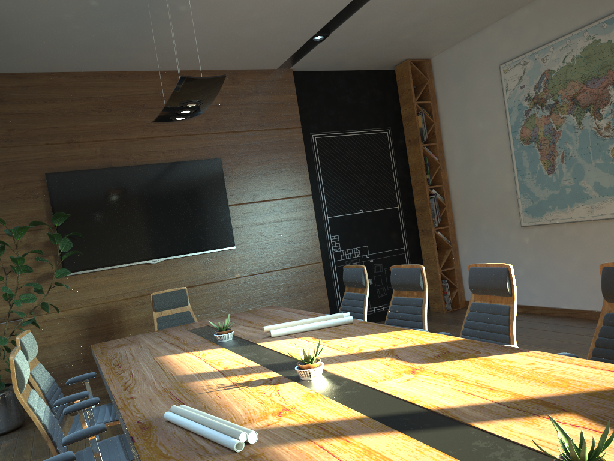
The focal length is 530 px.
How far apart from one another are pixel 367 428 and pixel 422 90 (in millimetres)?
6721

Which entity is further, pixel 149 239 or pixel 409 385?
pixel 149 239

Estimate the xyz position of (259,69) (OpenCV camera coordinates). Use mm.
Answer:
(-625, -2456, 7054)

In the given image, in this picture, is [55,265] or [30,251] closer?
[30,251]

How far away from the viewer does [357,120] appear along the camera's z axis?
25.6ft

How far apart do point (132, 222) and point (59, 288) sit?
3.55 feet

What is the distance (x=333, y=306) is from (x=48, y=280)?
367cm

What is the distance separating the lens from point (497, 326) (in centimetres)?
333

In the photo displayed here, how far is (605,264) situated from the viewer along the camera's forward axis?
8.92 feet

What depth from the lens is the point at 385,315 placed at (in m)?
7.93

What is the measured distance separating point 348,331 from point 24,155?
439 cm

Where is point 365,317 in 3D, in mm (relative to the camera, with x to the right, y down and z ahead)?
(523, 555, 4751)

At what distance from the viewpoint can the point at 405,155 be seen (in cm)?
815

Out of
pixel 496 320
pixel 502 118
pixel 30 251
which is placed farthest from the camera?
pixel 502 118

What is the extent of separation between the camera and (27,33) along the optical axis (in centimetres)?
493

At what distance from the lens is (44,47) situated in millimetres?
5288

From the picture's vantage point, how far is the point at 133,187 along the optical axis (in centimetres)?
627

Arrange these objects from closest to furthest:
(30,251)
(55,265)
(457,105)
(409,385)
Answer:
(409,385) < (30,251) < (55,265) < (457,105)

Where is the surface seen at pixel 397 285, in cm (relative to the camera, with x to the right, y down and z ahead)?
(74, 25, 430)

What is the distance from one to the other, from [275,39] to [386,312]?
410 cm

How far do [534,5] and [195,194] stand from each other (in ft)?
15.0

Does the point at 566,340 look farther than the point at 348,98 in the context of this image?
No

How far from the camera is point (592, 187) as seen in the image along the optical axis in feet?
19.1
